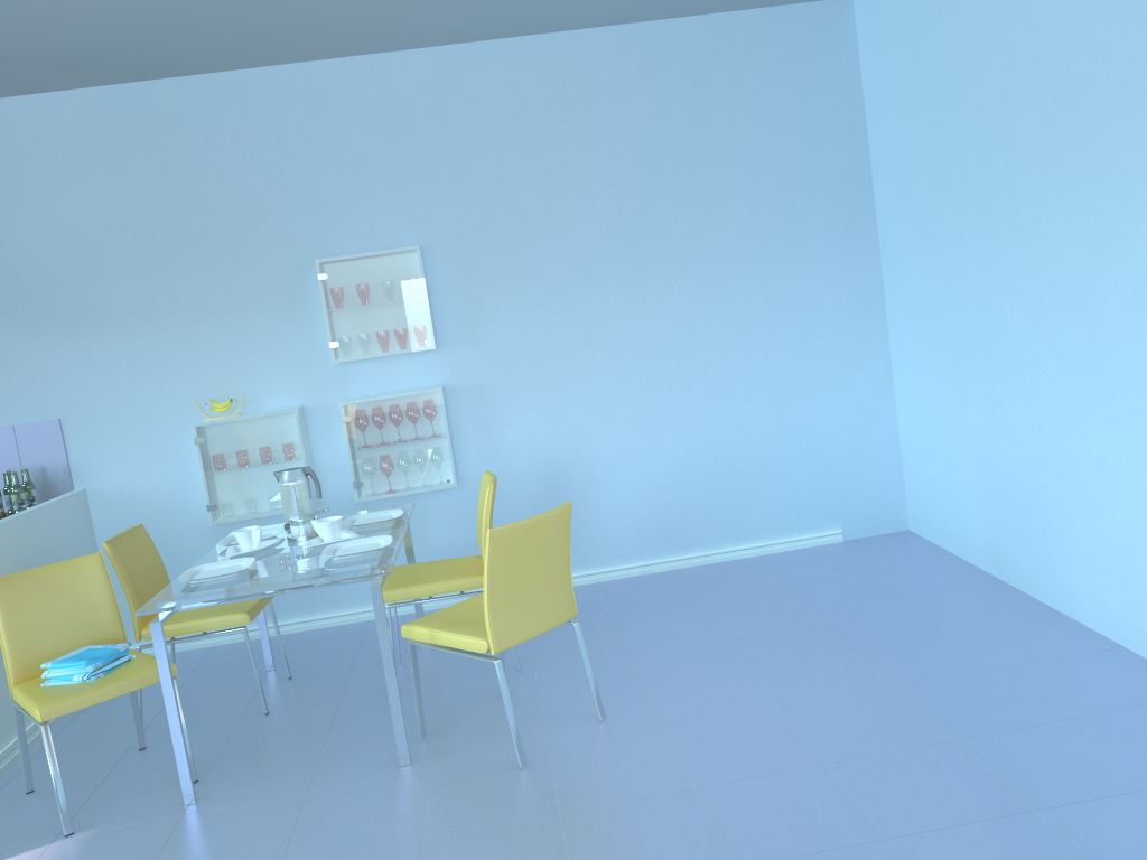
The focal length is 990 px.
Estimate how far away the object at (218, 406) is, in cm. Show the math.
Edge pixels: (194, 403), (244, 396)
Actual size ~ 22.0 cm
Size in the image = sqrt((244 - 194)**2 + (403 - 396)**2) = 50 px
Distance = focal length * actual size / size in the image = 990 * 22.0 / 50 = 435.6 cm
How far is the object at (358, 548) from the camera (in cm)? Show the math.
Edge pixels: (324, 553), (392, 537)
Actual size ~ 22.7 cm
Size in the image = sqrt((392 - 324)**2 + (553 - 537)**2) = 70 px
Distance = focal length * actual size / size in the image = 990 * 22.7 / 70 = 321.0 cm
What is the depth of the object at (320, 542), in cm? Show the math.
Edge pixels: (300, 546), (355, 531)
Actual size ~ 19.9 cm
Size in the image = sqrt((355 - 300)**2 + (546 - 531)**2) = 57 px
Distance = focal length * actual size / size in the image = 990 * 19.9 / 57 = 345.6 cm
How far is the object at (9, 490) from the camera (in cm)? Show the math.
Edge pixels: (5, 471), (12, 514)
Actual size ~ 18.7 cm
Size in the image = sqrt((12 - 5)**2 + (514 - 471)**2) = 44 px
Distance = focal length * actual size / size in the image = 990 * 18.7 / 44 = 420.8 cm
